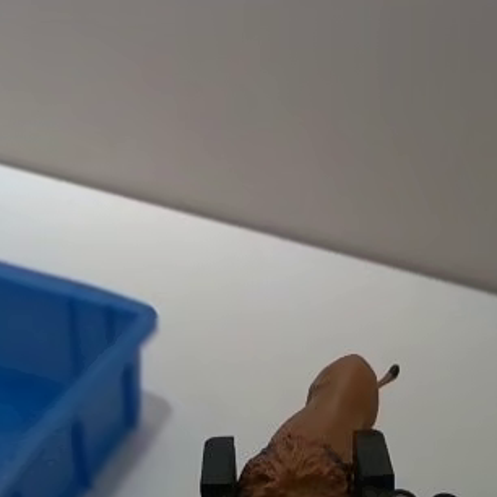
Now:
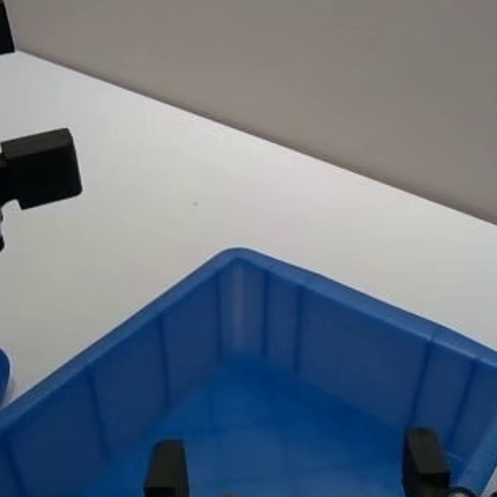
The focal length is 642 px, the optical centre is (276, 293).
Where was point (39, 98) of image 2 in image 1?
out of view
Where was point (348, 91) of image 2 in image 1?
[48, 108]
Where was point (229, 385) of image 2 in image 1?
out of view
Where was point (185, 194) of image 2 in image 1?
out of view
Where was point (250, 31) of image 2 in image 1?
out of view
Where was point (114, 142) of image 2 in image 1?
out of view
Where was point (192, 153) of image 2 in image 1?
out of view
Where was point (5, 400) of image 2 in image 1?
out of view
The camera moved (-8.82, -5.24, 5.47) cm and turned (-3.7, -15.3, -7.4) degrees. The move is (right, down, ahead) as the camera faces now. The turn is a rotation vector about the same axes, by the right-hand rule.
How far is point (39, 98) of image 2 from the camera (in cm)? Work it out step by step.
In image 1: out of view, so can't triangulate
Depth by eye ≈ 70.7 cm
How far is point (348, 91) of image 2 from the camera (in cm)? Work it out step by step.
In image 1: (48, 108)
Lens distortion: small
With the camera's turn undone = (48, 108) rotated by (3.7, 15.3, 7.4) degrees = (252, 57)
Disparity in x = 252 − 348 = -96 px
Pixels from centre = 252 − 276 = -24 px
Depth = (focal length × move right − pixels from centre × move ahead) ÷ disparity = (642 × (-8.82) − (-24) × 5.47) ÷ (-96) = (-5662.44 − (-131.28)) ÷ (-96) = -5531.16 ÷ (-96) = 57.6 cm
